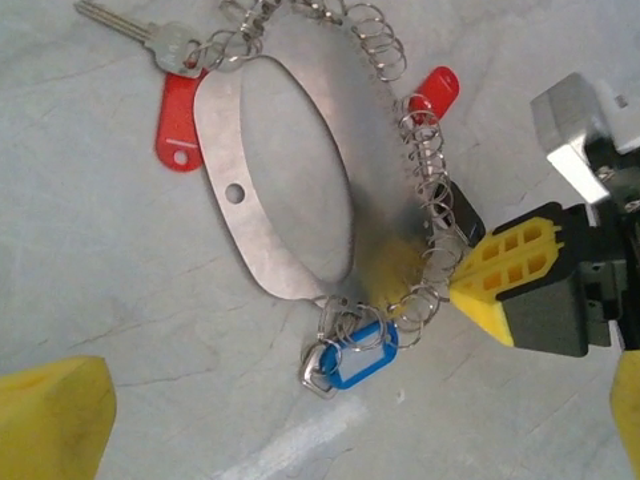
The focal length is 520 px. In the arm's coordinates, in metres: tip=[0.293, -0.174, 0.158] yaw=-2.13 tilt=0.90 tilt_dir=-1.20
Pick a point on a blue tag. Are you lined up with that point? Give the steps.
Blue tag: at (357, 364)
Spot straight below the gripper: (141, 340)
Gap right in the image ≈ 0.104 m
Gap up in the image ≈ -0.015 m
Image right, in the arm's axes = (cos(yaw), sin(yaw)) = (cos(-2.13), sin(-2.13)) = (-0.531, -0.848)
Image up, in the arm's axes = (-sin(yaw), cos(yaw)) = (0.848, -0.531)
Move = gap right · image right + gap up · image up = 0.104 · (-0.531, -0.848) + (-0.015) · (0.848, -0.531) = (-0.068, -0.080) m
Goal = tip + move = (0.293, -0.174) + (-0.068, -0.080) = (0.225, -0.254) m
Length of the move = √((-0.068)² + (-0.080)²) = 0.105 m
Lined up (within 0.02 m)? 0.105 ≥ 0.02, so no
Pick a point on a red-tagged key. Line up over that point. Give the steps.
Red-tagged key: at (176, 145)
Spot straight below the gripper: (141, 340)
Gap right in the image ≈ 0.006 m
Gap up in the image ≈ 0.079 m
Image right, in the arm's axes = (cos(yaw), sin(yaw)) = (cos(-2.13), sin(-2.13)) = (-0.531, -0.848)
Image up, in the arm's axes = (-sin(yaw), cos(yaw)) = (0.848, -0.531)
Move = gap right · image right + gap up · image up = 0.006 · (-0.531, -0.848) + 0.079 · (0.848, -0.531) = (0.064, -0.047) m
Goal = tip + move = (0.293, -0.174) + (0.064, -0.047) = (0.357, -0.221) m
Length of the move = √(0.064² + (-0.047)²) = 0.079 m
Lined up before the move (within 0.02 m)? 0.079 ≥ 0.02, so no
